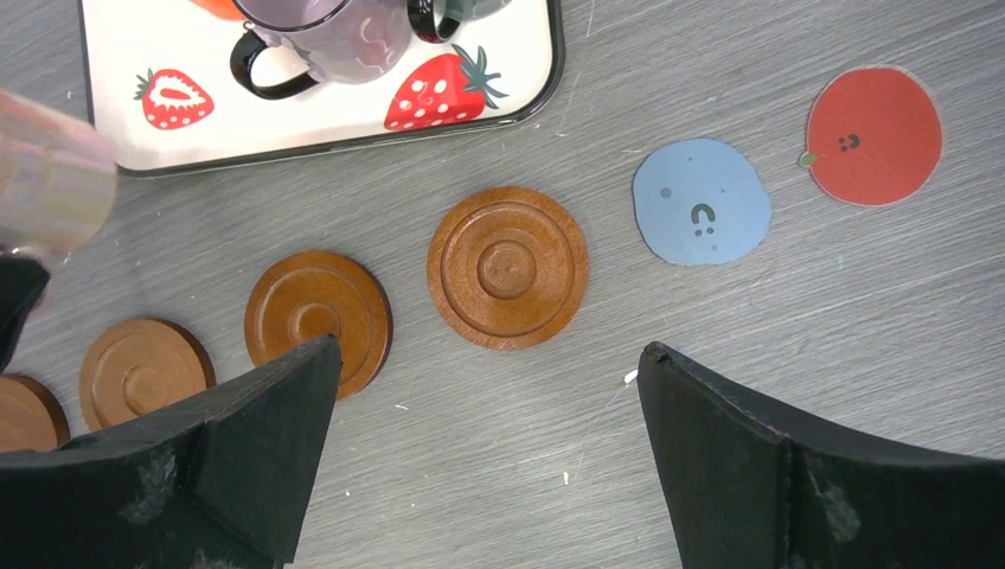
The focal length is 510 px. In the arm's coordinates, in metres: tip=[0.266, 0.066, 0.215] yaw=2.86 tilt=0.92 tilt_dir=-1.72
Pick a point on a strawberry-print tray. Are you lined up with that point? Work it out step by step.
Strawberry-print tray: at (183, 119)
Spot straight below the gripper: (538, 327)
Gap right in the picture: about -0.268 m
Gap up in the picture: about 0.156 m
Picture right, in the arm's axes = (cos(yaw), sin(yaw)) = (cos(2.86), sin(2.86)) = (-0.961, 0.278)
Picture up, in the arm's axes = (-sin(yaw), cos(yaw)) = (-0.278, -0.961)
Move = gap right * picture right + gap up * picture up = -0.268 * (-0.961, 0.278) + 0.156 * (-0.278, -0.961) = (0.214, -0.224) m
New position = tip + move = (0.266, 0.066) + (0.214, -0.224) = (0.480, -0.158) m
Length of the move = sqrt(0.214^2 + (-0.224)^2) = 0.310 m
Lined up (within 0.02 m)? 0.310 >= 0.02, so no
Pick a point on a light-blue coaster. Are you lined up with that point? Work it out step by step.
Light-blue coaster: at (703, 202)
Spot straight below the gripper: (538, 327)
Gap right in the picture: about 0.107 m
Gap up in the picture: about 0.082 m
Picture right, in the arm's axes = (cos(yaw), sin(yaw)) = (cos(2.86), sin(2.86)) = (-0.961, 0.278)
Picture up, in the arm's axes = (-sin(yaw), cos(yaw)) = (-0.278, -0.961)
Move = gap right * picture right + gap up * picture up = 0.107 * (-0.961, 0.278) + 0.082 * (-0.278, -0.961) = (-0.126, -0.049) m
New position = tip + move = (0.266, 0.066) + (-0.126, -0.049) = (0.140, 0.017) m
Length of the move = sqrt((-0.126)^2 + (-0.049)^2) = 0.135 m
Lined up (within 0.02 m)? 0.135 >= 0.02, so no
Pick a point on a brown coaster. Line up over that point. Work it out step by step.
Brown coaster: at (507, 269)
Spot straight below the gripper: (538, 327)
Gap right in the picture: about -0.021 m
Gap up in the picture: about 0.039 m
Picture right, in the arm's axes = (cos(yaw), sin(yaw)) = (cos(2.86), sin(2.86)) = (-0.961, 0.278)
Picture up, in the arm's axes = (-sin(yaw), cos(yaw)) = (-0.278, -0.961)
Move = gap right * picture right + gap up * picture up = -0.021 * (-0.961, 0.278) + 0.039 * (-0.278, -0.961) = (0.009, -0.043) m
New position = tip + move = (0.266, 0.066) + (0.009, -0.043) = (0.275, 0.023) m
Length of the move = sqrt(0.009^2 + (-0.043)^2) = 0.044 m
Lined up to begin with (within 0.02 m)? 0.044 >= 0.02, so no
